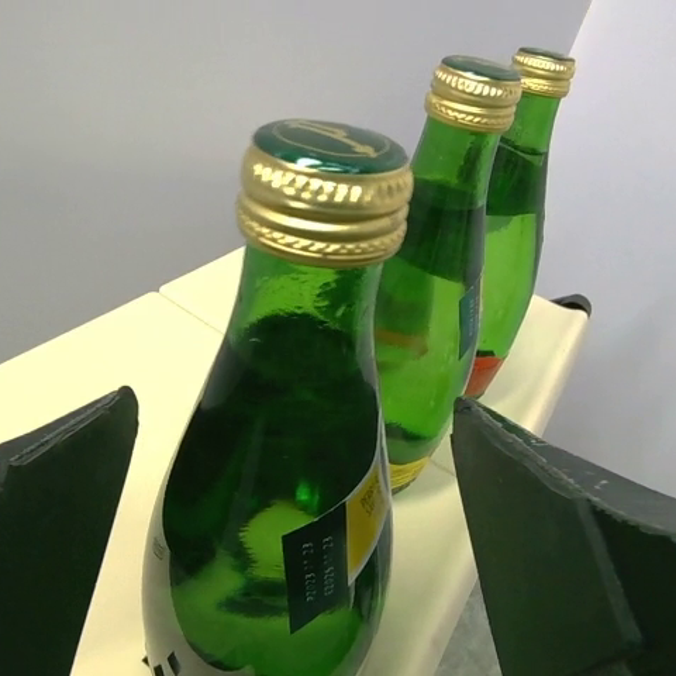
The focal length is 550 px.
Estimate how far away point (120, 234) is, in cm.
46.1
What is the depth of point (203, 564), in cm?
11.9
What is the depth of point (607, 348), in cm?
67.9
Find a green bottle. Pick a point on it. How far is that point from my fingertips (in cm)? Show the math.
Where the fingertips would meet: at (293, 407), depth ~ 14.9 cm
Green bottle: at (427, 302), depth ~ 19.8 cm
Ahead = object depth - fingertip depth = 19.8 - 14.9 = 4.9 cm
Right of the fingertips ~ 4.6 cm
Down from the fingertips ~ -3.2 cm
Distance = sqrt(ahead**2 + right**2 + down**2) = sqrt(4.9**2 + 4.6**2 + (-3.2)**2) = 7.4 cm
